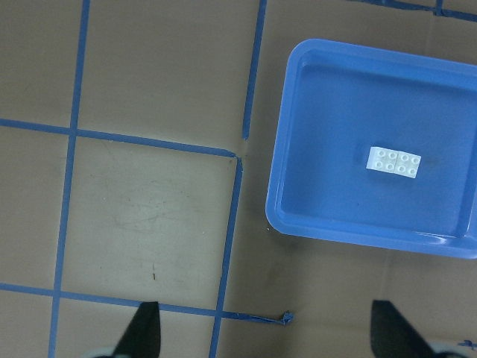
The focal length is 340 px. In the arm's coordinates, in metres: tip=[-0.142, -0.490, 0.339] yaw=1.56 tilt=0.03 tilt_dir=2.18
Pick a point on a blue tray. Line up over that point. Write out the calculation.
Blue tray: at (353, 98)
Spot straight below the gripper: (242, 198)
Error right in the image: about 0.160 m
Error up in the image: about 0.145 m
Image right, in the arm's axes = (cos(yaw), sin(yaw)) = (cos(1.56), sin(1.56)) = (0.011, 1.000)
Image up, in the arm's axes = (-sin(yaw), cos(yaw)) = (-1.000, 0.011)
Move = error right * image right + error up * image up = 0.160 * (0.011, 1.000) + 0.145 * (-1.000, 0.011) = (-0.143, 0.162) m
Goal = tip + move = (-0.142, -0.490) + (-0.143, 0.162) = (-0.285, -0.328) m
Length of the move = sqrt((-0.143)^2 + 0.162^2) = 0.216 m
Lined up already (within 0.02 m)? 0.216 >= 0.02, so no
